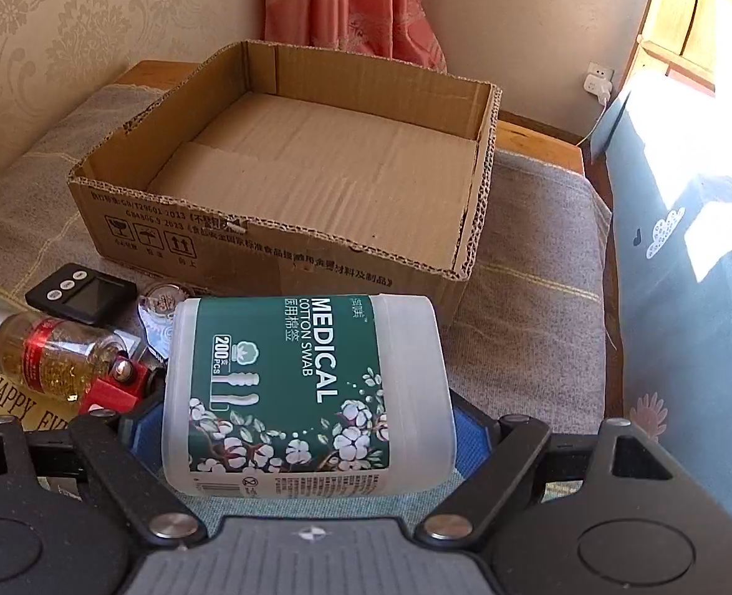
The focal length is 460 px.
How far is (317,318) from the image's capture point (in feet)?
0.412

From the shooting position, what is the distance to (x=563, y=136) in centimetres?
141.2

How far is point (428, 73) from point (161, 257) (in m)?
0.279

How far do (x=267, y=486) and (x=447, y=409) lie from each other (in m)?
0.049

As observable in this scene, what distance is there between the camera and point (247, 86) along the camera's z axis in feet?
1.408

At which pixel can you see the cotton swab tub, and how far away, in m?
(306, 393), 0.114 m

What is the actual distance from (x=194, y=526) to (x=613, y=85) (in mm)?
1617

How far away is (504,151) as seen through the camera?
0.433 meters

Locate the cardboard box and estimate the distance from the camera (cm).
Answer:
(303, 206), 33.0 cm

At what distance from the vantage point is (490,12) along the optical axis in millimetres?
1183

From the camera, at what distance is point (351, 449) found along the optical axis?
0.108 m

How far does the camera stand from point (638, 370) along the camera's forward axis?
0.726 m

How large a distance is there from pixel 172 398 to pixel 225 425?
0.052 ft

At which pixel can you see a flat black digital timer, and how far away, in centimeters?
[81,296], 26.6 centimeters

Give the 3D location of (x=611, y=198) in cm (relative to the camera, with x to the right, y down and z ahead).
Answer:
(65.0, -25.1, 107.4)

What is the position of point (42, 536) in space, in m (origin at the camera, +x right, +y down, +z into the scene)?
(-0.042, 0.033, 0.045)

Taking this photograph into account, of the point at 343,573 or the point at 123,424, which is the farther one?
the point at 123,424

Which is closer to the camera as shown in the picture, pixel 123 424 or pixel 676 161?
pixel 123 424

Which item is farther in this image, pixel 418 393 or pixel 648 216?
pixel 648 216

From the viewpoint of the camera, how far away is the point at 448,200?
353 millimetres
